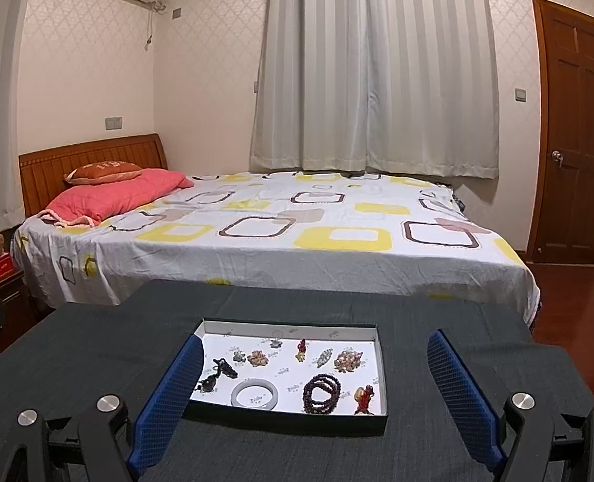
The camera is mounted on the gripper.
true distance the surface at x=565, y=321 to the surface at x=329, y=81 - 2.02 m.
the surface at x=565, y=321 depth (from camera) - 1.26 m.
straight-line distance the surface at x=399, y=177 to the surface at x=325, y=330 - 1.67 m.
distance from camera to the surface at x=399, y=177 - 2.00 m.
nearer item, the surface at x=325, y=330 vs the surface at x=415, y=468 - The surface at x=415, y=468.
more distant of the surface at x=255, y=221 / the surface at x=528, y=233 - The surface at x=528, y=233.
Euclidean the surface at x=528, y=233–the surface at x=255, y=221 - 2.03 m.
